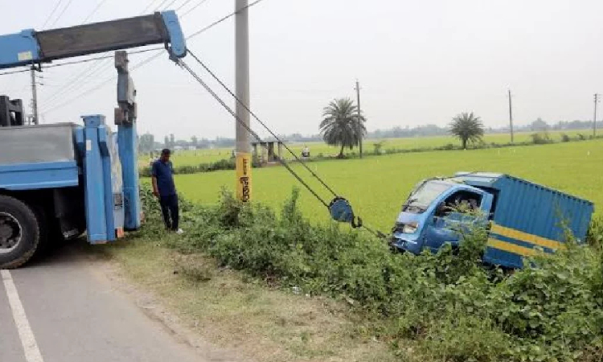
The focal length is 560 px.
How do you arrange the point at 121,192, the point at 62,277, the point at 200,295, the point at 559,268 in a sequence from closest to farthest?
the point at 559,268, the point at 200,295, the point at 62,277, the point at 121,192

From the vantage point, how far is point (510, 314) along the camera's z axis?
4.95 metres

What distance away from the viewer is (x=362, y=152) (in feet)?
216

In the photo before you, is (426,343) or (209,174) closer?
(426,343)

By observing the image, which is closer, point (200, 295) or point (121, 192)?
point (200, 295)

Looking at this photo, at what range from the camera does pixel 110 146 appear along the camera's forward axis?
364 inches

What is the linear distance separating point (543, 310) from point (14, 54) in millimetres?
9056

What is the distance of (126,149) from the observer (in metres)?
10.2

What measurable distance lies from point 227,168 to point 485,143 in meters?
41.1

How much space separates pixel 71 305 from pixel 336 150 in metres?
69.6

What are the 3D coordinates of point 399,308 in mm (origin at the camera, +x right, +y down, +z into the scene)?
(986, 1276, 5629)

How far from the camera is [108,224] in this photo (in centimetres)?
907

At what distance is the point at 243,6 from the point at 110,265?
17.2 ft

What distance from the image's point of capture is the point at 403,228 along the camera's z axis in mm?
10320

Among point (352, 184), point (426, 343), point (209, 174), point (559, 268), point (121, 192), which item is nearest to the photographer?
point (426, 343)

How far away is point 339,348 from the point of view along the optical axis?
4852 mm

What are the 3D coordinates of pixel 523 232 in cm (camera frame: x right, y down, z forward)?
(401, 94, 1017)

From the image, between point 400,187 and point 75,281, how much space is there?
18.2 m

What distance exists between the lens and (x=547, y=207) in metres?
10.6

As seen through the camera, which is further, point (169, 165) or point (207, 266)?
point (169, 165)

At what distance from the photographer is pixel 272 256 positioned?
24.8 ft

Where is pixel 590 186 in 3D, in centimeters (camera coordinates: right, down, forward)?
(1063, 19, 2067)

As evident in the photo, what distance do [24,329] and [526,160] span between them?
4007cm
